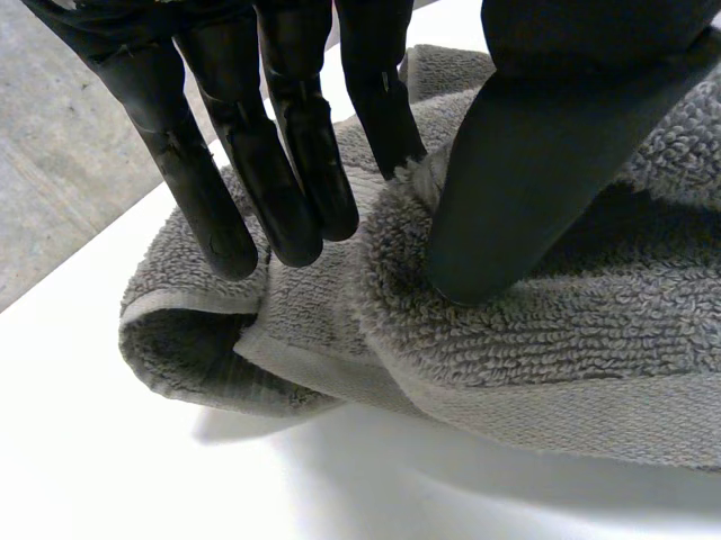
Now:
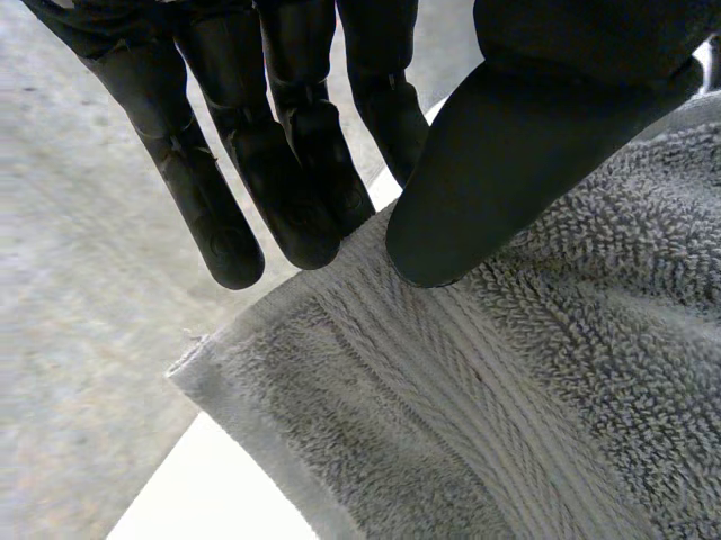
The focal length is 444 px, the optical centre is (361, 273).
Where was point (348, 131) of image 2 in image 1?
hidden
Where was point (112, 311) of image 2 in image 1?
out of view
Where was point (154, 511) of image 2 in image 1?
out of view
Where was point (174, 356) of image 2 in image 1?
[10, 223]
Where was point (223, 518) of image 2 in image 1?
[19, 360]
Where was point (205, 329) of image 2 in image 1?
[51, 204]
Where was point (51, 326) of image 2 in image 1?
out of view
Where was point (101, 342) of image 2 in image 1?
out of view
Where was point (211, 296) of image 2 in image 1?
[62, 172]
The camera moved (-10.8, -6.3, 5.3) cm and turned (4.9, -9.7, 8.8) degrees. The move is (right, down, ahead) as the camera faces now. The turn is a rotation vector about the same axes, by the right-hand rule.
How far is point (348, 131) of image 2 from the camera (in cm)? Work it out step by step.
Match in image 1: hidden, so can't triangulate
Estimated depth ≈ 82.2 cm
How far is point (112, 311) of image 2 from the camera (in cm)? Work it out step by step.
Match in image 1: out of view, so can't triangulate
Estimated depth ≈ 56.7 cm
